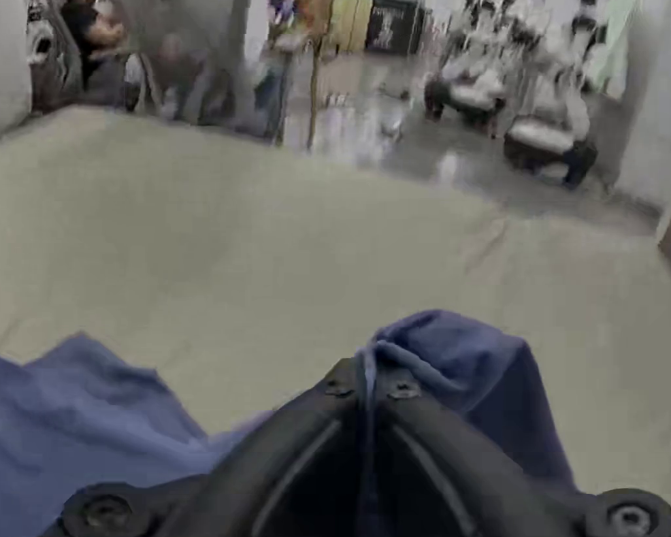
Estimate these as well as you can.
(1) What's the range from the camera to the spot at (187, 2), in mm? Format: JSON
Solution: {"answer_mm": 760}
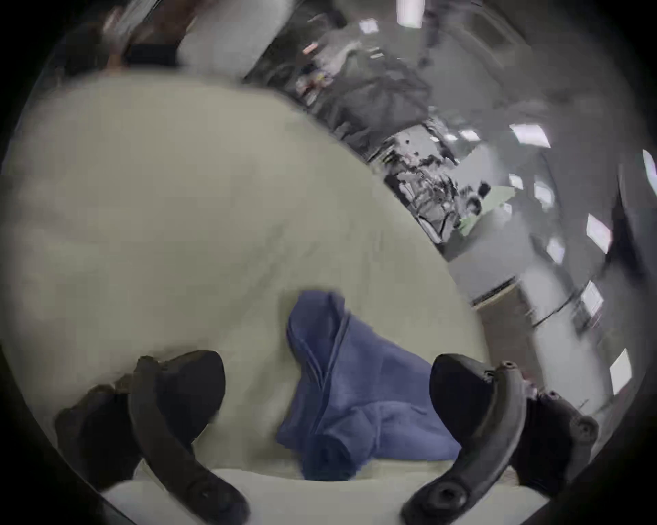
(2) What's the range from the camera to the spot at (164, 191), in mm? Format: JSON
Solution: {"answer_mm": 127}
